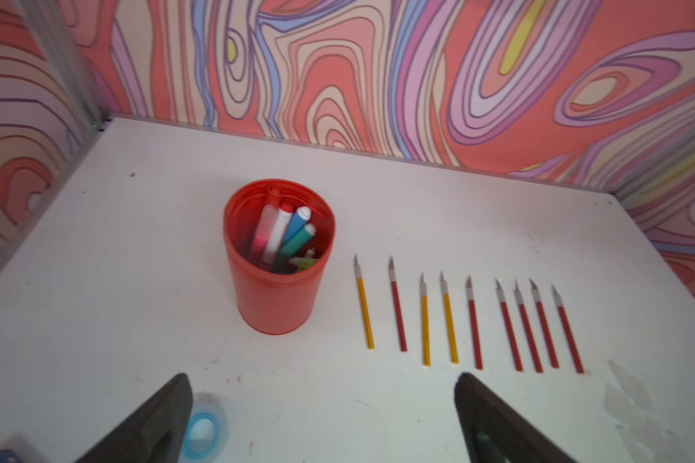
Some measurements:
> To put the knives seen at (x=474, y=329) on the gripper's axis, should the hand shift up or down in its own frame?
Down.
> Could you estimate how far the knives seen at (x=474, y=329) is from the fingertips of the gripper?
About 0.371m.
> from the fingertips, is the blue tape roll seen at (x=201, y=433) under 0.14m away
No.
